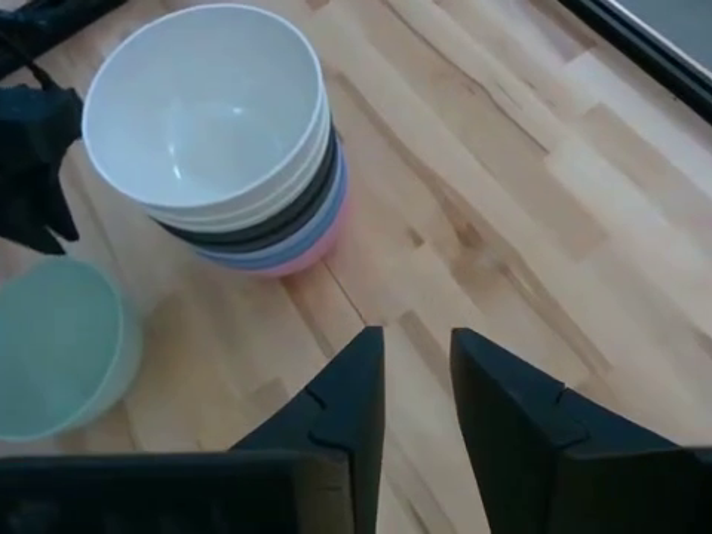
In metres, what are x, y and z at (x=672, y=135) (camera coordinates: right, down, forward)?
(0.291, -0.121, 0.425)

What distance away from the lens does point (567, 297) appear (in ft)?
1.309

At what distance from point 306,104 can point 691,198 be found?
0.338 metres

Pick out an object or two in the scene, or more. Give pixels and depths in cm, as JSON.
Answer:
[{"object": "white bowl", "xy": [203, 116], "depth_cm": 36.8}]

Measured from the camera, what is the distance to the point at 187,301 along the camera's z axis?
47.5cm

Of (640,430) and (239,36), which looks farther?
(239,36)

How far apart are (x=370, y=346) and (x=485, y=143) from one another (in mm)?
414

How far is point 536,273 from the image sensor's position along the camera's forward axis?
0.412 meters

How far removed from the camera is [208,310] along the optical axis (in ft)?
1.532

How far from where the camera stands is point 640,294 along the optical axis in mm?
387

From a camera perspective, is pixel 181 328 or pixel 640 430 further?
pixel 181 328

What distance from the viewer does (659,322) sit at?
0.377 m

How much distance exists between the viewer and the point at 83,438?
17.73 inches

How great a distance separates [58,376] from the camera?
1.520 feet

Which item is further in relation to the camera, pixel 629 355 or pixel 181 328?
pixel 181 328

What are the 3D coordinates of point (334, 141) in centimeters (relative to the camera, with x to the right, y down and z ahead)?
(-1.5, -8.9, 34.4)

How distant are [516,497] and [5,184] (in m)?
0.416

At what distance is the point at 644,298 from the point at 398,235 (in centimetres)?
21.7
